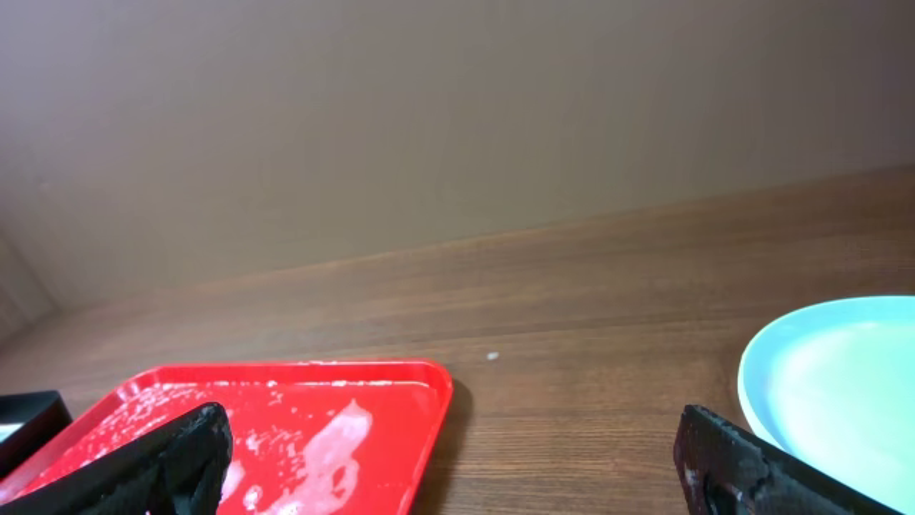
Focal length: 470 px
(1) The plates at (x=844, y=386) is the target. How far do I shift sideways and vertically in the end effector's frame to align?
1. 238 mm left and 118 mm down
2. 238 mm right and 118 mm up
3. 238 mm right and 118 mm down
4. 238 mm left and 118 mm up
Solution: 3.
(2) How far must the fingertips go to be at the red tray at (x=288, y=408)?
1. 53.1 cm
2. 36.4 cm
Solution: 2.
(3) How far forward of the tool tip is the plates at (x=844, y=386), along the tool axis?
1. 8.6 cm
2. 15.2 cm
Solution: 2.
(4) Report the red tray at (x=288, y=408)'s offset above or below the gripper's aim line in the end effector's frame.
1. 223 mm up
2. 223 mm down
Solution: 2.
